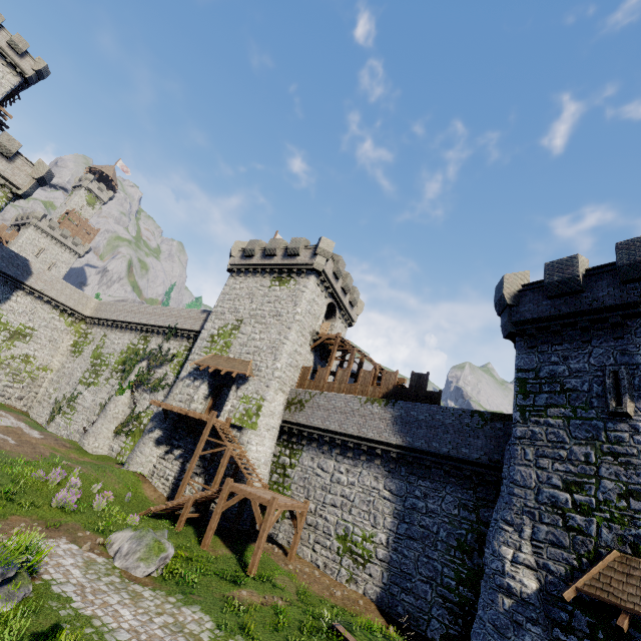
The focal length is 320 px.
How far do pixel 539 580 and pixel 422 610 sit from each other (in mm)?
6183

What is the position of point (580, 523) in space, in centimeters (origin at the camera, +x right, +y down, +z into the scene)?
(879, 686, 1084)

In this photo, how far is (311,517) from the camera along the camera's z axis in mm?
19812

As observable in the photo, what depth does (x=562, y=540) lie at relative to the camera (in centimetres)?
1098

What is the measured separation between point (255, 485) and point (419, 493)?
34.5 ft

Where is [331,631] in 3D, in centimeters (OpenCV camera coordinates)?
(39, 1145, 1180)

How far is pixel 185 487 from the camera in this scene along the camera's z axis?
2034cm

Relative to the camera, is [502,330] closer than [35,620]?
No

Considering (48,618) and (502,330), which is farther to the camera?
(502,330)

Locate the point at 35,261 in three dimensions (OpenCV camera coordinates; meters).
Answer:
(-58.96, -12.12, 66.31)

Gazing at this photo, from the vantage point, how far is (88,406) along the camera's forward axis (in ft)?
115

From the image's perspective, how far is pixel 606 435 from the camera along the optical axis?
1138 centimetres

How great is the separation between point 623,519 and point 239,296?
2768cm

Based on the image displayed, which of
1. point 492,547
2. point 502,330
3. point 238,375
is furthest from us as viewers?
point 238,375

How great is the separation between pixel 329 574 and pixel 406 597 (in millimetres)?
4448

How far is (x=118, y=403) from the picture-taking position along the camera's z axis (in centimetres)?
3231

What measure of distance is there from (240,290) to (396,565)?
936 inches

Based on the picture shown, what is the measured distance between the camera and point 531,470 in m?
12.6

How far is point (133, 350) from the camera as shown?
36969 mm

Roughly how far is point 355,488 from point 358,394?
5.94 m

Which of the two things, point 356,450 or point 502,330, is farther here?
point 356,450

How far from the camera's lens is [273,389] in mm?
23953

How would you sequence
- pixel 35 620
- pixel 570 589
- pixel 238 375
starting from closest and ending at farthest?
pixel 35 620 < pixel 570 589 < pixel 238 375
